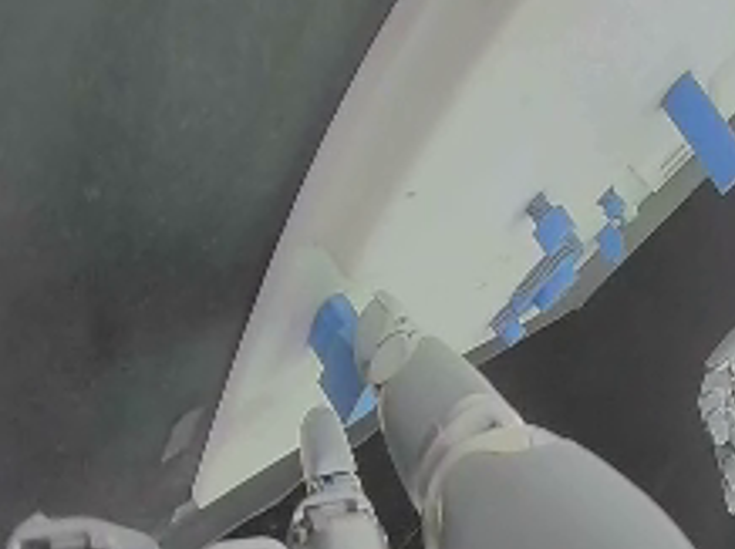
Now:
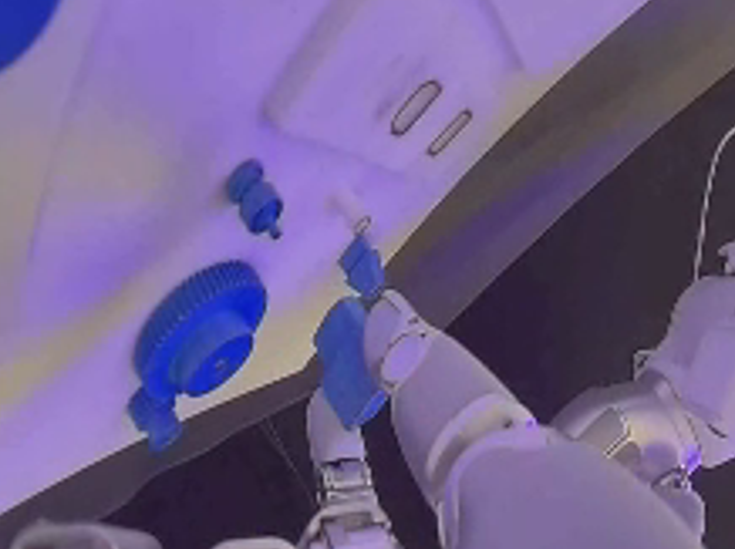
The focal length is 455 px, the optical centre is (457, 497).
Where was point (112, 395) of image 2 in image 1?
[488, 312]
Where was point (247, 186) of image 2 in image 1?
[607, 199]
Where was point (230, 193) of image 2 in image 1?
[596, 201]
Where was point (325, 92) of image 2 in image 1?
[651, 156]
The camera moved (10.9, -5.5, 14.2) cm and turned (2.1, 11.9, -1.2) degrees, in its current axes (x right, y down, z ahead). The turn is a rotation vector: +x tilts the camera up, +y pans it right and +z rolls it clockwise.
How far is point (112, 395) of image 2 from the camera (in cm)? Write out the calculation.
Match in image 1: (488, 312)
Lens distortion: too large to triangulate
Depth ≈ 16.1 cm
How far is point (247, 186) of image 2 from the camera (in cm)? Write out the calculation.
Match in image 1: (607, 199)
Lens distortion: too large to triangulate
Depth ≈ 12.5 cm
